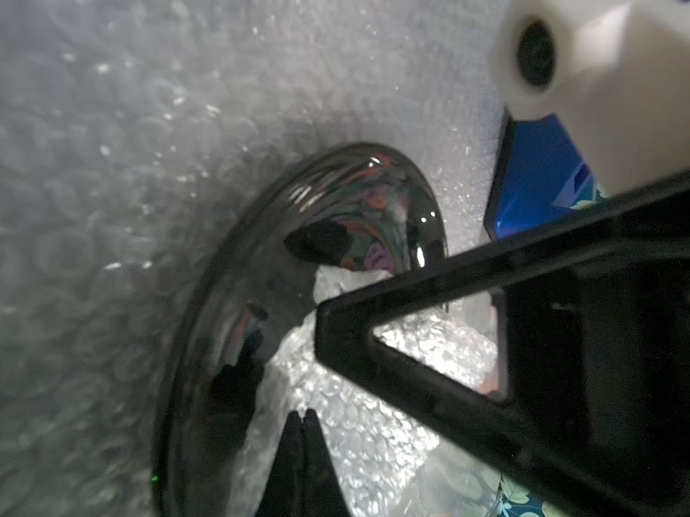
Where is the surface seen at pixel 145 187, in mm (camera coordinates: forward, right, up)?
(59, -44, 15)

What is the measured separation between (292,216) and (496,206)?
233 mm

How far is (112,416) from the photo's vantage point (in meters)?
0.06

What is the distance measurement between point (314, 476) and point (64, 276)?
65 mm

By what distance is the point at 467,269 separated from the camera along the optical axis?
7.4cm

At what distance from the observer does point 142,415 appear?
0.210 ft

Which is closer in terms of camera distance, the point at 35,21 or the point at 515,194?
the point at 35,21

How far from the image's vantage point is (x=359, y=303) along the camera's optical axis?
0.08 meters

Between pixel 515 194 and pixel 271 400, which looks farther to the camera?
pixel 515 194

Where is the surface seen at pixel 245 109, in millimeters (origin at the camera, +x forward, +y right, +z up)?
(73, -26, 37)

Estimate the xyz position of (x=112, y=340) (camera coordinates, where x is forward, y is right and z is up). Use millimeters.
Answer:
(57, -50, -17)

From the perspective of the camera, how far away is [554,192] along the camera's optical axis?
0.25m

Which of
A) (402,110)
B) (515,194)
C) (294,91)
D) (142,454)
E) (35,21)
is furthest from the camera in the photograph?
(515,194)

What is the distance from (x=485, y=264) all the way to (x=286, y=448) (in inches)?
2.53

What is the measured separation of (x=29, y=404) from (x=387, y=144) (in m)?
0.13

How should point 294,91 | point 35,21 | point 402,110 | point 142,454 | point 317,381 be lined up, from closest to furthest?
point 35,21
point 142,454
point 294,91
point 317,381
point 402,110

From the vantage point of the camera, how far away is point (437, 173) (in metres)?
0.18

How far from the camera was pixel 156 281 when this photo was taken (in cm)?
6.2

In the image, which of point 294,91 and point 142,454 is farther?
point 294,91

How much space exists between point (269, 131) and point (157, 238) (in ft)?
0.13

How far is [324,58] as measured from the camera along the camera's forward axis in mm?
93

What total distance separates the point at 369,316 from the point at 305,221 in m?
0.03

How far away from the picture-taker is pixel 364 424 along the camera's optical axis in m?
0.13
